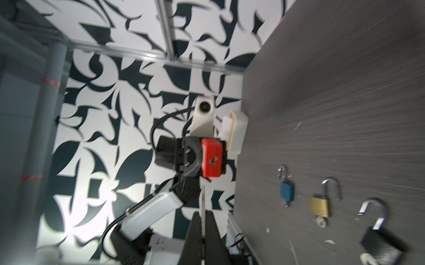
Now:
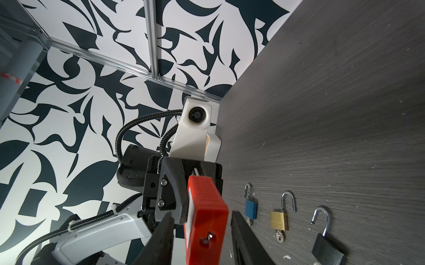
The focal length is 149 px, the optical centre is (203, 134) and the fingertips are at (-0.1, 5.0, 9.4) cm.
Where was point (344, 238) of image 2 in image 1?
[403, 235]
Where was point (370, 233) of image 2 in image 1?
out of view
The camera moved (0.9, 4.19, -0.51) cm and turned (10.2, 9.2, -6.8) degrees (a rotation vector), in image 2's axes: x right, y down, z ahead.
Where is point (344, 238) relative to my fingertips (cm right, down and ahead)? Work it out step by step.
In image 1: (403, 235)
Lens distortion: small
With the camera's turn undone = (403, 235) rotated by (-10.2, -9.2, 6.8) degrees = (357, 277)
Disparity in y = 277 - 238 = 39 px
Pixels from centre = 277 - 134 = 143 px
Depth = (focal length × move down - pixels from centre × move ahead) / disparity = (149 × 4.19 - 143 × (-0.51)) / 39 = (624.31 - (-72.93)) / 39 = 697.24 / 39 = 17.9 cm
Right of the camera ≈ 17.0 cm
Down from the camera ≈ 11.7 cm
Offset = (right, down, depth) - fingertips = (17.0, 11.7, 17.9) - (-0.1, 5.0, 9.4) = (17.1, 6.7, 8.5) cm
Is that point where the fingertips would close? no
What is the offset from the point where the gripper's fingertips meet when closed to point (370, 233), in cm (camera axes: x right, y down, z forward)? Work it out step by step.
In image 1: out of view, so can't triangulate
Estimated depth ≈ 16.1 cm
Right of the camera ≈ 18.2 cm
Down from the camera ≈ 10.0 cm
Offset = (right, down, depth) - fingertips = (18.2, 10.0, 16.1) - (-0.1, 5.0, 9.4) = (18.3, 5.0, 6.7) cm
Is that point where the fingertips would close? no
